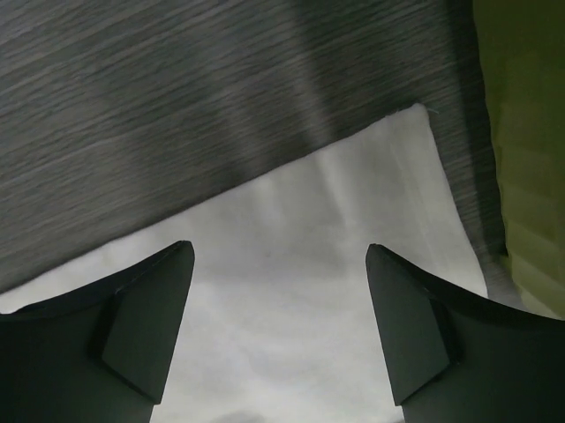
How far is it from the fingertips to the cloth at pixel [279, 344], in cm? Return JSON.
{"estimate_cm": 7.9}
